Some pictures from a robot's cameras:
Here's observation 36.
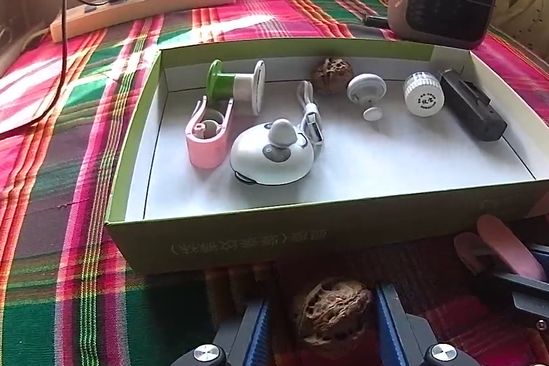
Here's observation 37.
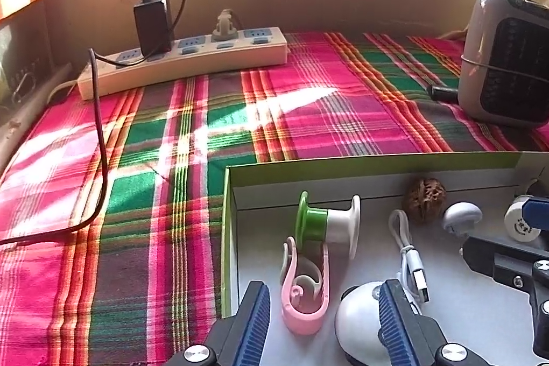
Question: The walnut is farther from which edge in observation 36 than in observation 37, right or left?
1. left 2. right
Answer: 2

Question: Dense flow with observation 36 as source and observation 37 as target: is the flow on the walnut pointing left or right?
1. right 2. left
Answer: 1

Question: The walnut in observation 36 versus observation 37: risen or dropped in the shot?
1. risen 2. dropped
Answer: 1

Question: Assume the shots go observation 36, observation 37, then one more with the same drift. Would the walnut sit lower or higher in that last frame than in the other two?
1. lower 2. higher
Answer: 1

